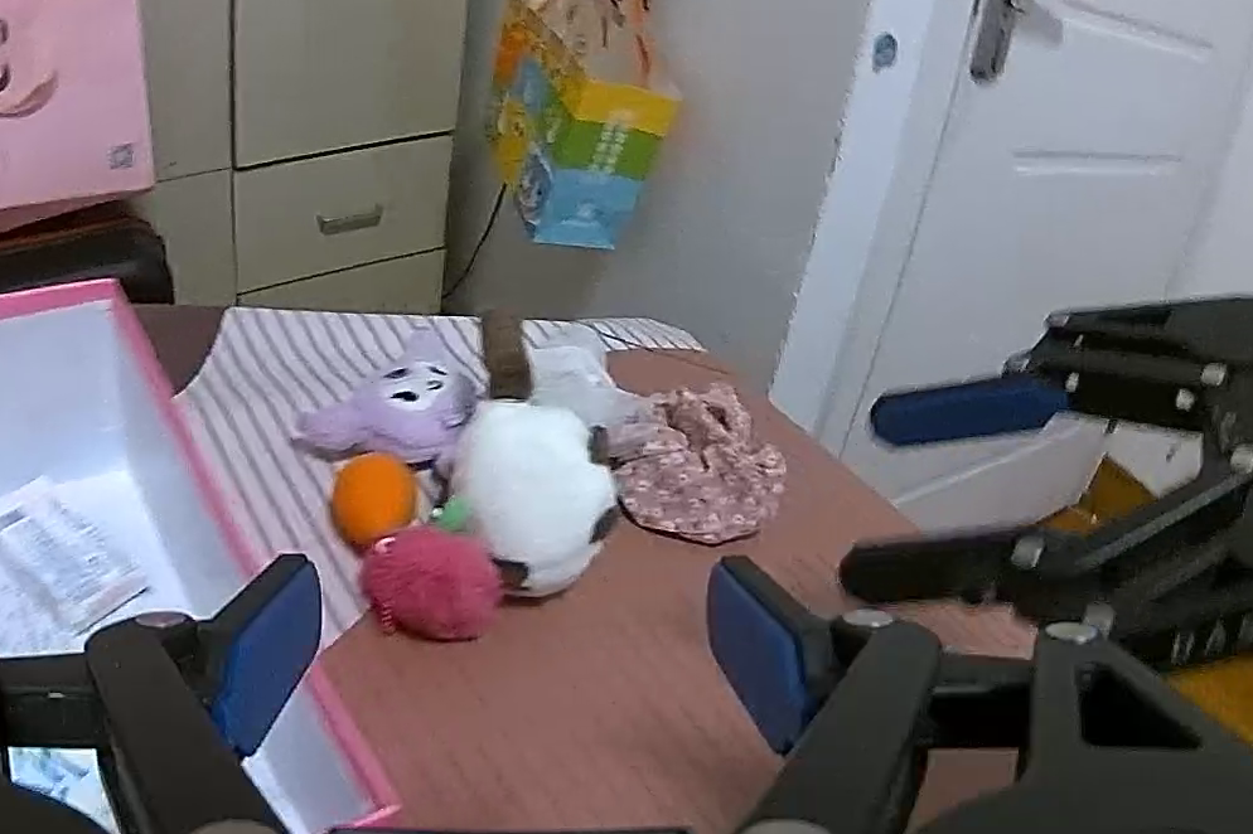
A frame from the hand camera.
To reach the horizontal middle of the picture, the orange ball at <376, 500> must slide right.
In order to be centred horizontally, the white door at <1087, 18> would have to be shifted to the left.
If the robot picked up the white door at <1087, 18>, it would carry it to the floral cloth at <701, 473> by moving it to the left in the frame.
Carrying the white door at <1087, 18> to the pink tote bag at <1, 106> means a horizontal move to the left in the frame.
to get centred horizontally in the frame, the purple plush at <400, 416> needs to go right.
Toward the orange ball at <376, 500>, the pink tote bag at <1, 106> must move in the image in this vertical direction: down.
